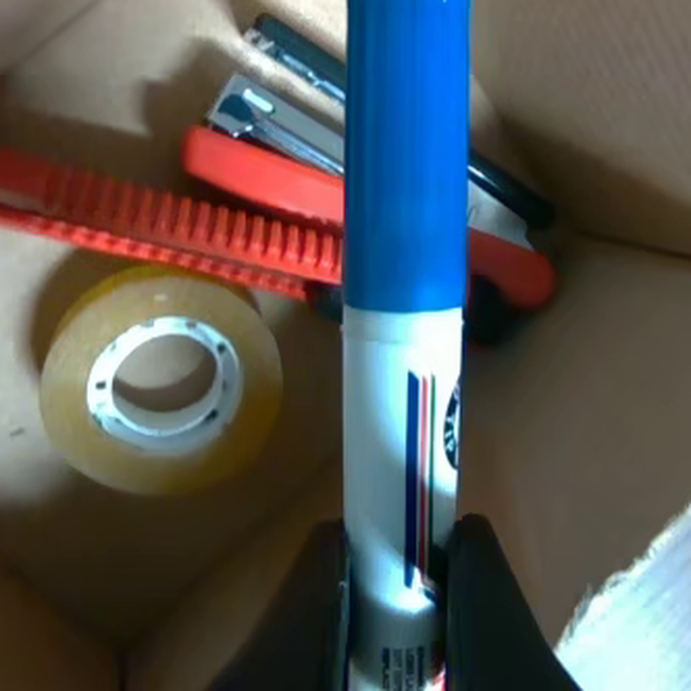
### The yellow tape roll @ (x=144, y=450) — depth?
Somewhere near 168 mm.

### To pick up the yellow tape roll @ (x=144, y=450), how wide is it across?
Around 56 mm, I'd say.

